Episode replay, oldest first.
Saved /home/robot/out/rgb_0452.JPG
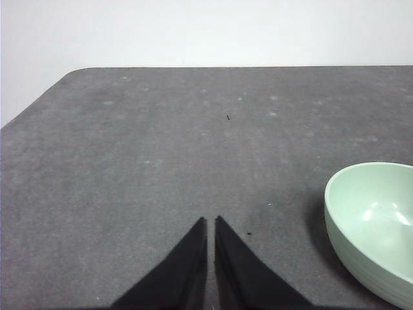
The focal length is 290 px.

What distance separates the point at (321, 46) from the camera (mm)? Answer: 699 millimeters
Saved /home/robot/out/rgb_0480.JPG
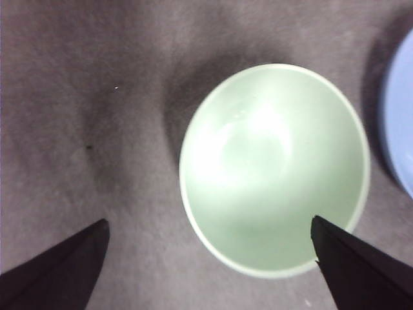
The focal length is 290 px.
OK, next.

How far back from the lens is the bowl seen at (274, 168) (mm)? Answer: 242 millimeters
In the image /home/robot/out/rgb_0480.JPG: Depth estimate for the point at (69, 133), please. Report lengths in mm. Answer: 207 millimeters
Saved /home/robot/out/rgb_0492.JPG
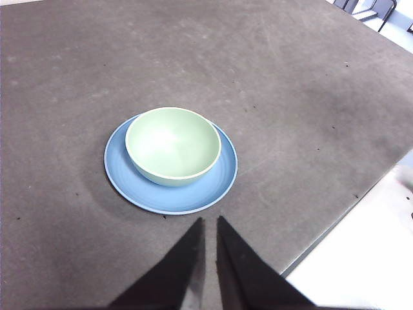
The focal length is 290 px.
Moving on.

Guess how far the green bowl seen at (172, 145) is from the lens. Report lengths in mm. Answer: 479 millimeters
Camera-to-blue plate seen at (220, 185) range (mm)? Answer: 445 millimeters
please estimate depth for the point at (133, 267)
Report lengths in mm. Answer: 360 millimeters
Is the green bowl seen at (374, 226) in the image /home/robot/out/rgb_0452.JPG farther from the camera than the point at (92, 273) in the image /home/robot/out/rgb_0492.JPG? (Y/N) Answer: N
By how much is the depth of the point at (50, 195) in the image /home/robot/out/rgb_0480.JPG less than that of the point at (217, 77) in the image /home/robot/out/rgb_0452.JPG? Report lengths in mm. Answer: 440 millimeters
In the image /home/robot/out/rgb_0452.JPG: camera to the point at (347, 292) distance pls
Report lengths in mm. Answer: 224 millimeters
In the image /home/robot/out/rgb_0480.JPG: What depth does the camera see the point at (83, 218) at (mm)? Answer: 211 millimeters
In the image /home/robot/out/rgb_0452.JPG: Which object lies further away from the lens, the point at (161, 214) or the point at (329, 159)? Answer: The point at (329, 159)
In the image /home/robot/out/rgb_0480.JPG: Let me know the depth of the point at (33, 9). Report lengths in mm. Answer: 198 millimeters
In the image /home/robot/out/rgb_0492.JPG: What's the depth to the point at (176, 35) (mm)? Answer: 704 millimeters
